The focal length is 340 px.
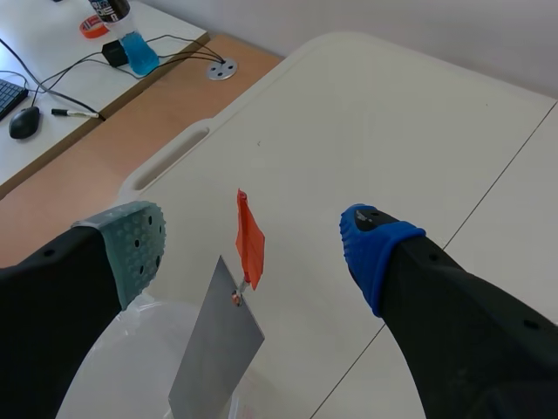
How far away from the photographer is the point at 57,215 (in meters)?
0.663

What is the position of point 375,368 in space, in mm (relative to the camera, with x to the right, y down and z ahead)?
(63, 112, 234)

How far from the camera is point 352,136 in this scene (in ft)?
1.121

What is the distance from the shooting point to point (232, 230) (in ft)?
1.025

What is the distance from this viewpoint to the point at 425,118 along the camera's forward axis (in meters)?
0.336

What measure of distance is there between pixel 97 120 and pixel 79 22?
0.483m

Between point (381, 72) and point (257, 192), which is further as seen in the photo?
point (381, 72)

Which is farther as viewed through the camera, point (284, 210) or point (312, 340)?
point (284, 210)

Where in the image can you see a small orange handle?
(250,236)

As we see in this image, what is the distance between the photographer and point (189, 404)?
19.7cm

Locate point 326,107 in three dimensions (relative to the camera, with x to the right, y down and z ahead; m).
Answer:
(0.046, -0.107, 0.368)

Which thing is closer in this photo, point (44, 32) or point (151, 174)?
point (151, 174)

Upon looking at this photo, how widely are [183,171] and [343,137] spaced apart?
0.168 meters

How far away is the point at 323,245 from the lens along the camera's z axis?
0.289 metres

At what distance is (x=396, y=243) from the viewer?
0.099 meters

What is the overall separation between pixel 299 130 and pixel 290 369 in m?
0.228

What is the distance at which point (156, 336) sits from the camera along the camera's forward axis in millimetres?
204

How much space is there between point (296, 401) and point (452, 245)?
6.53 inches
